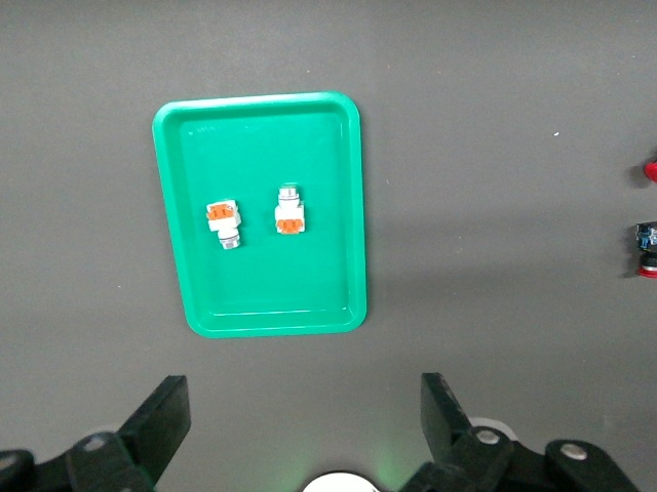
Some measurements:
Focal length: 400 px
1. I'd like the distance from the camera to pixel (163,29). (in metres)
0.496 m
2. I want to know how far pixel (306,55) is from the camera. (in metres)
0.502 m
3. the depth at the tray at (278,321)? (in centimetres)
59.5 cm
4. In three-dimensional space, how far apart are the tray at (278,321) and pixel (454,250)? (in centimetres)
27.8 cm
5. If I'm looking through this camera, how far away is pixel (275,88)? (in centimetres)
51.4 cm
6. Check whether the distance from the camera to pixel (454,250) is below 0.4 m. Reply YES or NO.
NO
